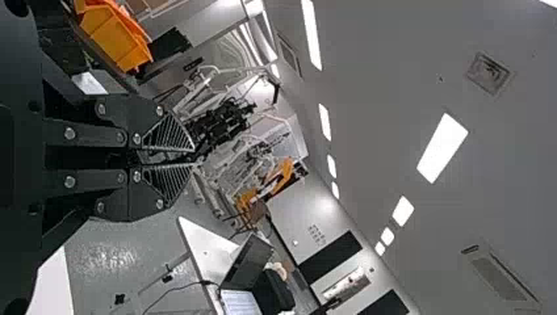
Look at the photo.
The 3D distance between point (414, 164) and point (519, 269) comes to 5 ft.
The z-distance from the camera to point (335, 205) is 28 ft.
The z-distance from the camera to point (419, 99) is 9 ft.
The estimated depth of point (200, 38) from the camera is 16 ft.
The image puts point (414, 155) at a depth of 12 ft.
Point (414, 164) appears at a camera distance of 12 ft.
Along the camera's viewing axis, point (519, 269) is 10 ft out.
